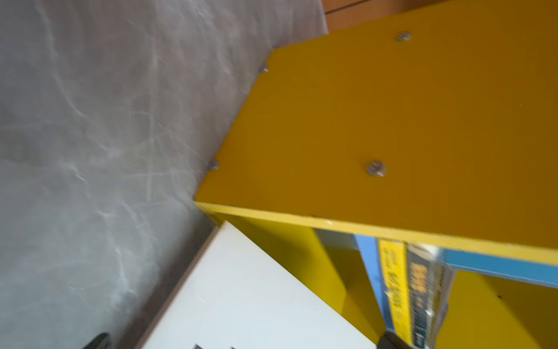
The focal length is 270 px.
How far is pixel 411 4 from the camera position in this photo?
44.1 cm

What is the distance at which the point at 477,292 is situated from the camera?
540 mm

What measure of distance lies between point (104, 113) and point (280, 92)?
0.515ft

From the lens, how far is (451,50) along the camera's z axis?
204 millimetres

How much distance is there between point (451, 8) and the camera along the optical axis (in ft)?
0.768

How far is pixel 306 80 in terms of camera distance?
0.847 feet

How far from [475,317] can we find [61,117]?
665mm

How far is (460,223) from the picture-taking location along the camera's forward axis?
13.4cm

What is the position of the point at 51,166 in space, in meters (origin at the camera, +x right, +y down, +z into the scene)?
(-0.124, -0.004, 0.132)

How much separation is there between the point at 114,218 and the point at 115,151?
1.61 inches

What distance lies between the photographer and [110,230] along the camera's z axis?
16.0 cm

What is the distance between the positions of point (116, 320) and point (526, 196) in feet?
0.767

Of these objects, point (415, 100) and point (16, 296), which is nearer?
point (16, 296)

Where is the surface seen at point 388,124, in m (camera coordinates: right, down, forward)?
(0.069, -0.029, 0.187)

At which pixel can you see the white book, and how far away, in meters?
(247, 313), 0.200 meters

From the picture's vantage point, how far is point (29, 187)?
0.406 ft

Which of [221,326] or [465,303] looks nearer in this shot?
[221,326]

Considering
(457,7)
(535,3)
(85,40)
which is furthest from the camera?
(457,7)
